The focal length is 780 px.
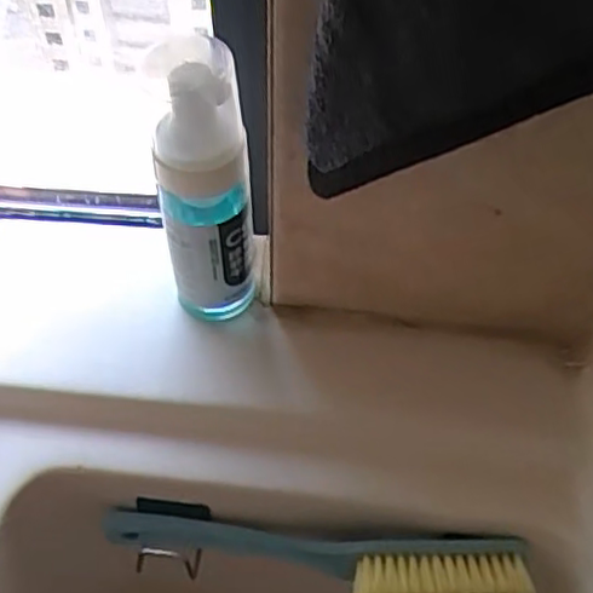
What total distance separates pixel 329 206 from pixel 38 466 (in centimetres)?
21.3

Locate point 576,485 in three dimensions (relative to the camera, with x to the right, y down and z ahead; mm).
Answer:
(143, 97, 419)

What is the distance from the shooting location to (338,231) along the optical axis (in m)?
0.399

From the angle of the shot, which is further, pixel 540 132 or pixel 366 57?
pixel 540 132

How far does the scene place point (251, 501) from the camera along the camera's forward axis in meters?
0.431

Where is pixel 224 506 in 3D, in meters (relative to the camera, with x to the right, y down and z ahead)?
(-0.040, 0.116, 0.437)

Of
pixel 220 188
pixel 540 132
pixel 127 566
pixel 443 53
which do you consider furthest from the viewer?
pixel 127 566

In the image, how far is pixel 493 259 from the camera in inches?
16.26

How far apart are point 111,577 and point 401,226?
306 millimetres

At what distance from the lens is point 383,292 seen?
442 millimetres

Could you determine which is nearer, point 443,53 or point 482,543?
point 443,53

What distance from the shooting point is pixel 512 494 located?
424 millimetres

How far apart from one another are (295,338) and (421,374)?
0.241ft

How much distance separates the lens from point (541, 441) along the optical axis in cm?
42.9

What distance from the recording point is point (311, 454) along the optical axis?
433 mm

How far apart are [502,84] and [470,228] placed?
0.158 meters

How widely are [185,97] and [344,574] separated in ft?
0.860

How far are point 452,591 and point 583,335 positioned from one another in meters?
0.158

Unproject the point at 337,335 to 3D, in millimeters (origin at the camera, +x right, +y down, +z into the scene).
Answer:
(23, 23, 457)

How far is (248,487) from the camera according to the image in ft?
1.389

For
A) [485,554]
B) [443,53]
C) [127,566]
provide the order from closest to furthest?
[443,53] < [485,554] < [127,566]

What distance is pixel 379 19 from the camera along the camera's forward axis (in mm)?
246

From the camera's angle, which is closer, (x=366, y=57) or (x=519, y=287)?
(x=366, y=57)
